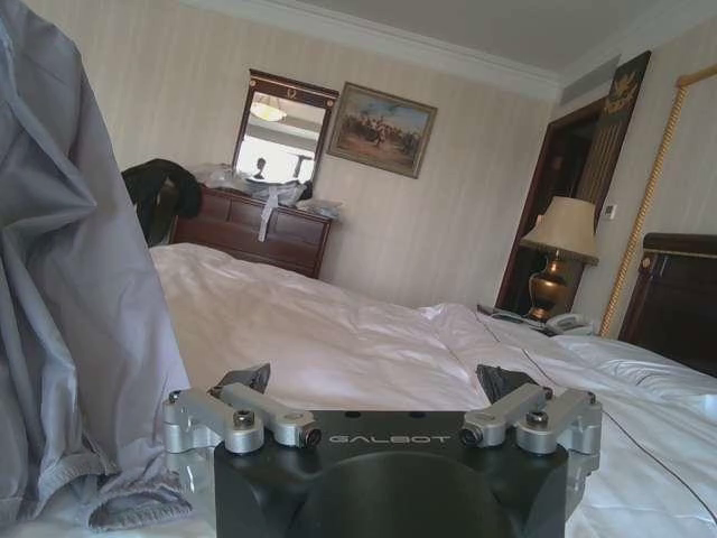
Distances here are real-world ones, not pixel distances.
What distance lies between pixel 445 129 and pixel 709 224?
2.301 m

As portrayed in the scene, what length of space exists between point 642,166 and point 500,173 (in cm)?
151.4

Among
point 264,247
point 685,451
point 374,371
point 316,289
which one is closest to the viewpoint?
point 685,451

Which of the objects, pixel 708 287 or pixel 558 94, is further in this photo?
pixel 558 94

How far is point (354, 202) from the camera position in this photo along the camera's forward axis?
3816 millimetres

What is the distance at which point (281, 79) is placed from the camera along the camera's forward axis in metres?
3.613

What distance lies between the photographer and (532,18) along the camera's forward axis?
2.974 meters

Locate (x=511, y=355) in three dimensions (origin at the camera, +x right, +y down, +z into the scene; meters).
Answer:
(0.394, 0.209, 1.089)

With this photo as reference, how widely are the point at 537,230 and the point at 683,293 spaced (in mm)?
889

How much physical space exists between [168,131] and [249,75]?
2.741 feet

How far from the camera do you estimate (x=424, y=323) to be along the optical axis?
1.650 metres

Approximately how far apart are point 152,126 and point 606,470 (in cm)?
401.8

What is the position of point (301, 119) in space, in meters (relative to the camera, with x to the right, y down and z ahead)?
(-0.431, -1.286, 3.682)

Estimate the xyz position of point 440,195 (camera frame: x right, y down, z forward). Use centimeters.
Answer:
(76.5, -66.8, 382.4)

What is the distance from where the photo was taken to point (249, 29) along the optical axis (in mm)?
3632

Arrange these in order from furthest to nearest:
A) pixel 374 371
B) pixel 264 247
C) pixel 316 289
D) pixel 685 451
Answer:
pixel 264 247 > pixel 316 289 > pixel 374 371 > pixel 685 451

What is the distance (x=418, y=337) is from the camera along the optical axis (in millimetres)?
1324

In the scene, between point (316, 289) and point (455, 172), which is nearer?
point (316, 289)

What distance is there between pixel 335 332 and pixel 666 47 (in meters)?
2.597

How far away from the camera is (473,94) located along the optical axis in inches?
146.70

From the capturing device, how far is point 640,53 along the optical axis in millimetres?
2639

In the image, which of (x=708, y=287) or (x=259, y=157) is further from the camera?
(x=259, y=157)

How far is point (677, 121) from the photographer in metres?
2.171
